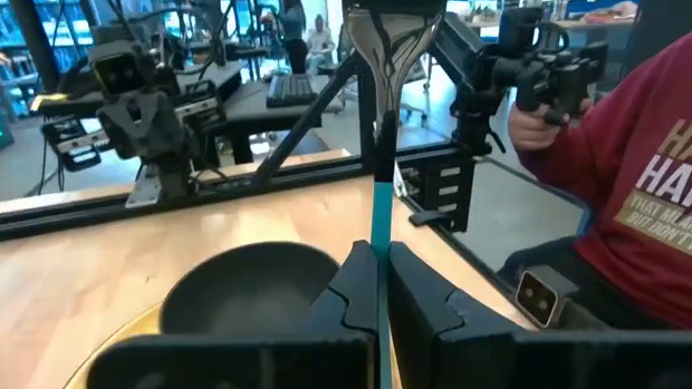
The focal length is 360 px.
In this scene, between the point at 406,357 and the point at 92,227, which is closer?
the point at 406,357

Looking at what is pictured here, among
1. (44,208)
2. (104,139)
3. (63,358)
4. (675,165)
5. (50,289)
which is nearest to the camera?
(63,358)

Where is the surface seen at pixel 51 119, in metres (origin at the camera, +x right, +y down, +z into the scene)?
(-0.322, -0.082, 0.394)

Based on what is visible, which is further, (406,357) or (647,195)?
(647,195)

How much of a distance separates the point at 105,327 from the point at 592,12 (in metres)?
3.979

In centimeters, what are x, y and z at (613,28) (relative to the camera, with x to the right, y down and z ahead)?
(202.3, -125.9, 270.1)

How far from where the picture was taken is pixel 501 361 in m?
0.039

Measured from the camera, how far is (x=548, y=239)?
6.328ft

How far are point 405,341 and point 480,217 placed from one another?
7.409 ft

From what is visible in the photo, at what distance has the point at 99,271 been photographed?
0.474m

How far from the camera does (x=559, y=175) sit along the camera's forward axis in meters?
0.697

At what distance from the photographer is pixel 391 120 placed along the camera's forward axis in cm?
10.0

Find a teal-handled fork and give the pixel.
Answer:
[380,128]

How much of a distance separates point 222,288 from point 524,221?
6.987 ft

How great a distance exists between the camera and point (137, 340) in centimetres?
3.5

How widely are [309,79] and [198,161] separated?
732 mm

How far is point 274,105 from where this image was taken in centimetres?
101.7

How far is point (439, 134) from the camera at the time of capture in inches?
125.88
